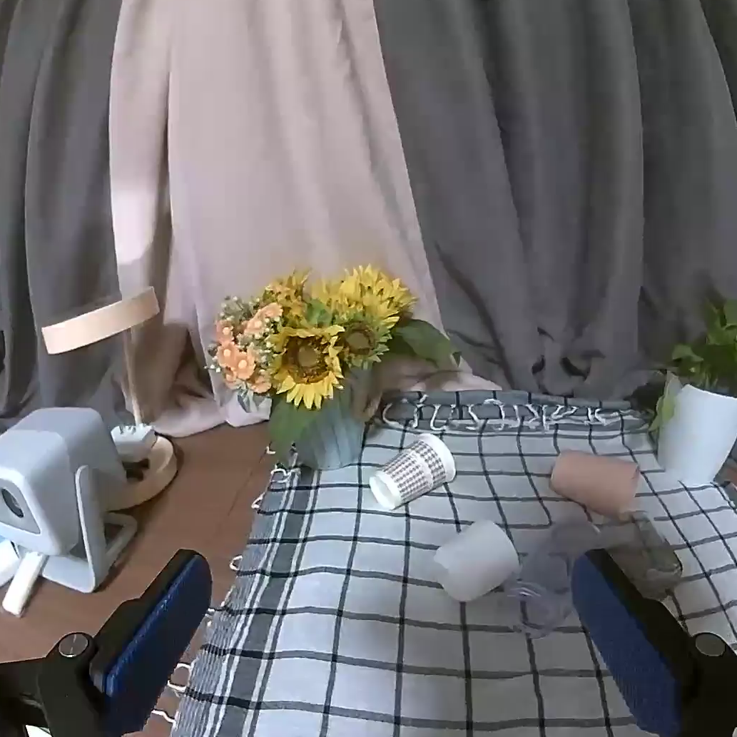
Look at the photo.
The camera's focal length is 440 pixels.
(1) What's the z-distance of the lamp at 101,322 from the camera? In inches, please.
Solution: 17.2 inches
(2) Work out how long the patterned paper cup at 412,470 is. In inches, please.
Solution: 4.4 inches
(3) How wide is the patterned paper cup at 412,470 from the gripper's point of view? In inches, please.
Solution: 2.4 inches
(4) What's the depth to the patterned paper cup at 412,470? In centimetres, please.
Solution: 52.8 centimetres
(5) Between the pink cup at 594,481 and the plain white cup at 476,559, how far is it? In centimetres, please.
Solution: 20.7 centimetres
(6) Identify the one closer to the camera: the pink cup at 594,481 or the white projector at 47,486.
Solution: the white projector
